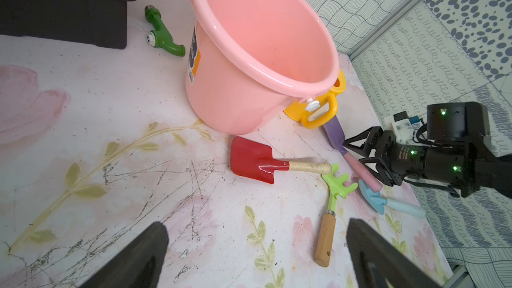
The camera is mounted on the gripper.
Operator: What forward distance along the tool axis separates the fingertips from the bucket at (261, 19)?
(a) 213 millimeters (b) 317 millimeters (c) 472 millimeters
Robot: (b)
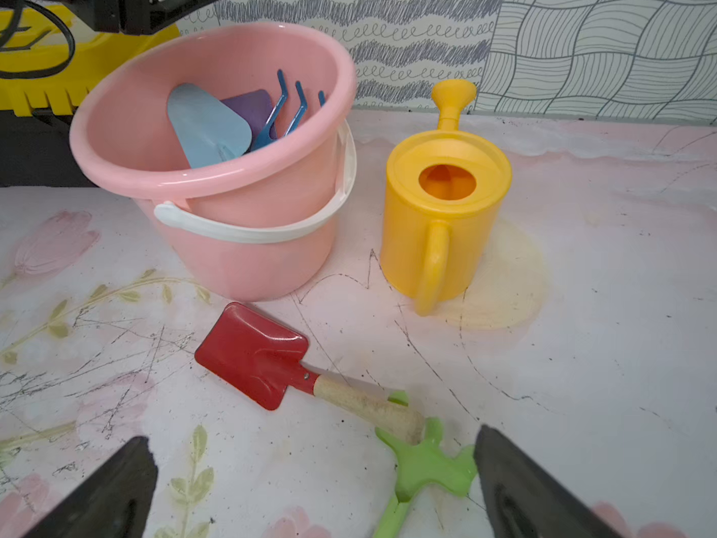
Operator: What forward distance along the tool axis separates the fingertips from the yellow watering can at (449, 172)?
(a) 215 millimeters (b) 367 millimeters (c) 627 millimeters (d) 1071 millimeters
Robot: (a)
